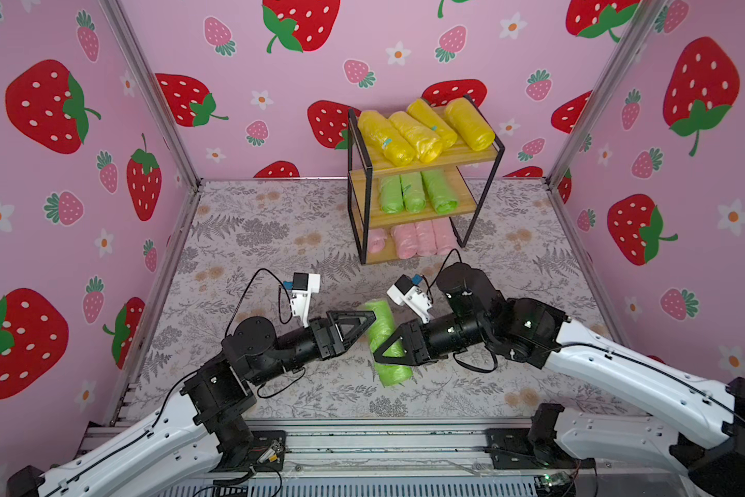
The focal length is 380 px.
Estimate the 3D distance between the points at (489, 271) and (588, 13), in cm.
66.0
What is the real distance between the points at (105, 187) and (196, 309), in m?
0.35
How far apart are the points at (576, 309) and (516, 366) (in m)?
0.24
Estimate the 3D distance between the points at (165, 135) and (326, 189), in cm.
49.4
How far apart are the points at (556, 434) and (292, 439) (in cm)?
49.3
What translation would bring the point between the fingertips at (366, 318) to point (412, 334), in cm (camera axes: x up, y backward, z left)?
-1.1, 4.6, -7.2
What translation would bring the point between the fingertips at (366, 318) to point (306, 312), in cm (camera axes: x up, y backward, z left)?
2.1, 3.7, 9.7
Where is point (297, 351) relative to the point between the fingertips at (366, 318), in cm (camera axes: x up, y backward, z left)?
-3.2, 6.5, 10.8
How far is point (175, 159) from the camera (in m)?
1.16
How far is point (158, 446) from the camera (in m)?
0.48
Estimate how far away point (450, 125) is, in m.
0.84
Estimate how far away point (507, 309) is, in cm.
56.5
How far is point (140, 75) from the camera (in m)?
0.94
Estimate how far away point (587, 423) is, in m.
0.60
